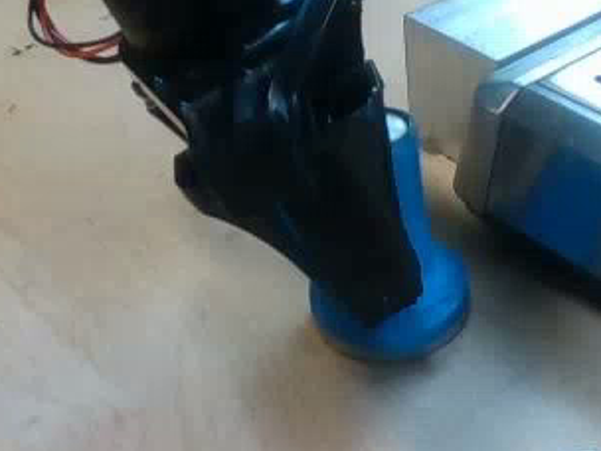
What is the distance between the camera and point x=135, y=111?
20.1 inches

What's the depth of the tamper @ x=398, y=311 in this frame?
13.9 inches

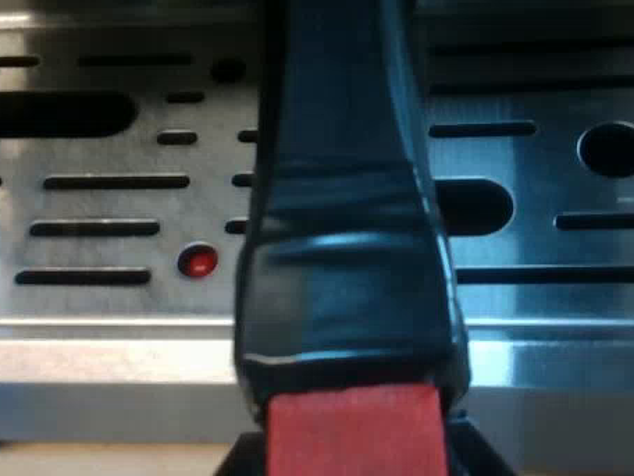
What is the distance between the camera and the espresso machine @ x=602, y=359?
7.8 inches

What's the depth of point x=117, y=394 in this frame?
8.6 inches

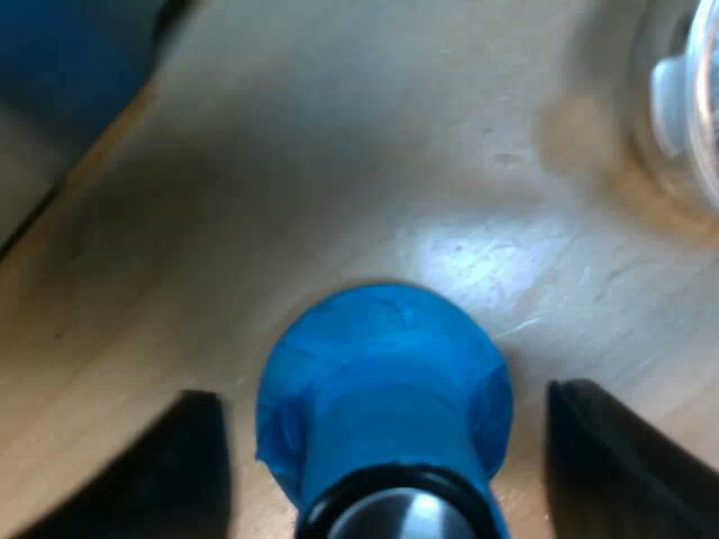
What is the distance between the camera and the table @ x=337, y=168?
5.5 inches

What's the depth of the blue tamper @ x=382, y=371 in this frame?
4.5 inches

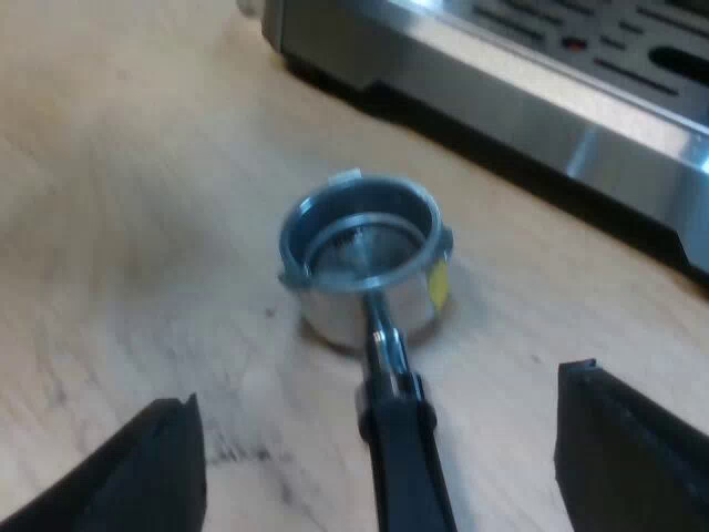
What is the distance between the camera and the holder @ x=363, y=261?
10.3 inches

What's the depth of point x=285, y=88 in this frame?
14.4 inches

